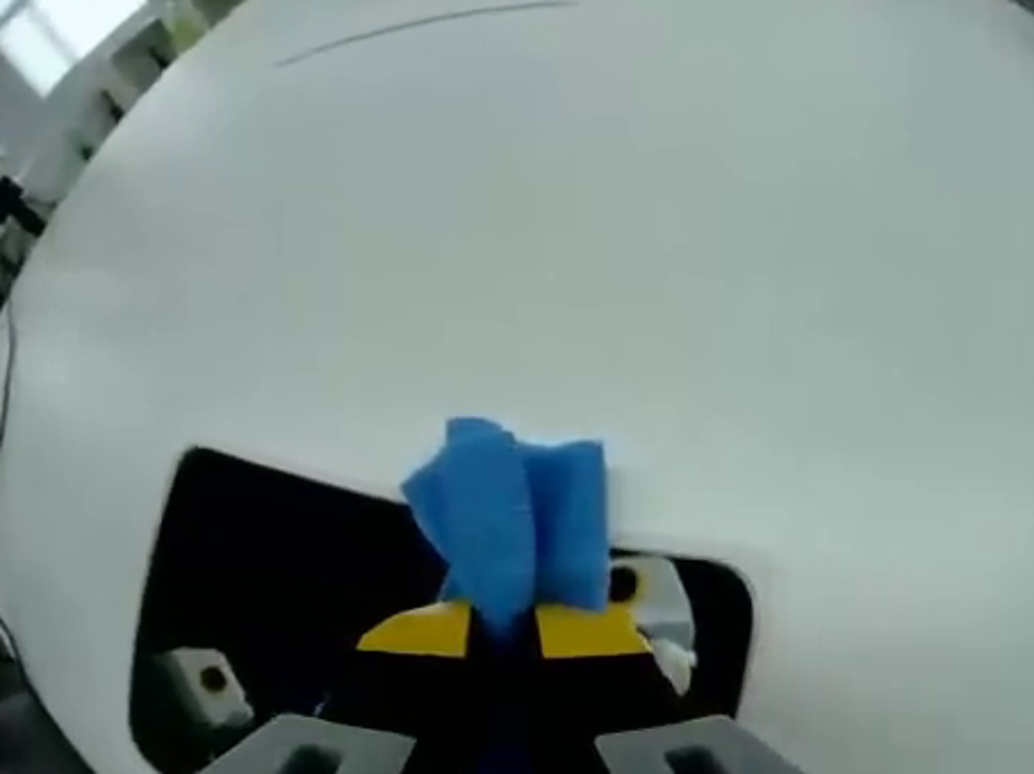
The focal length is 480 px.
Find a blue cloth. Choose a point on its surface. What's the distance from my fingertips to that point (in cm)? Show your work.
Where the fingertips would meet: pixel (519, 584), depth ≈ 12.8 cm
Blue cloth: pixel (511, 508), depth ≈ 10.9 cm
Ahead = object depth − fingertip depth = 10.9 − 12.8 = -1.9 cm
Right of the fingertips ≈ -0.4 cm
Down from the fingertips ≈ -2.8 cm
Distance = √(ahead² + right² + down²) = √((-1.9)² + (-0.4)² + (-2.8)²) = 3.4 cm
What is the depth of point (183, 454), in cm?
18.8
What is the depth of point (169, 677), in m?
0.15
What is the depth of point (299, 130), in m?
0.28
